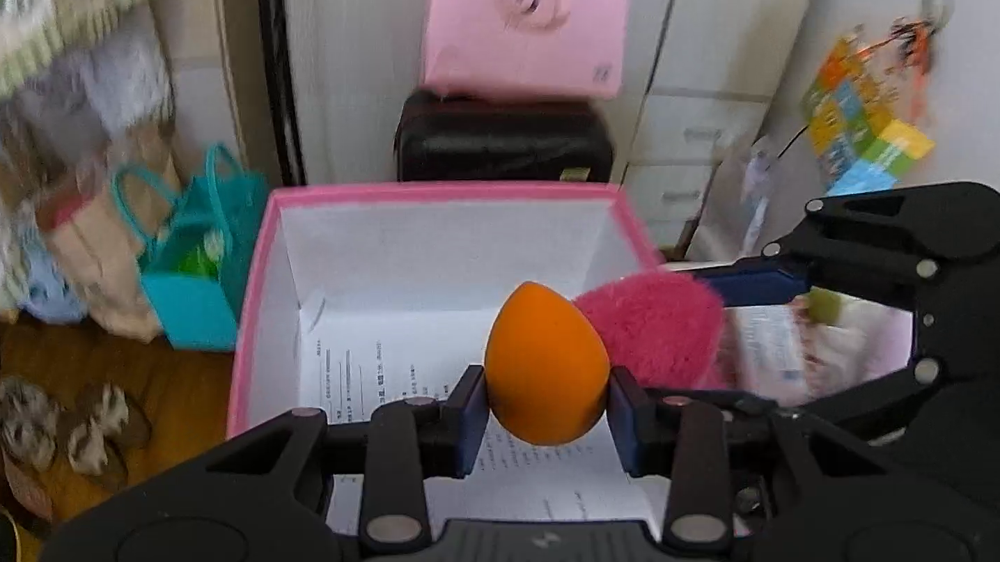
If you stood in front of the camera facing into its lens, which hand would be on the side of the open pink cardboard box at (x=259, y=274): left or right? Right.
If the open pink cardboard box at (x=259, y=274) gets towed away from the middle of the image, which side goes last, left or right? Right.
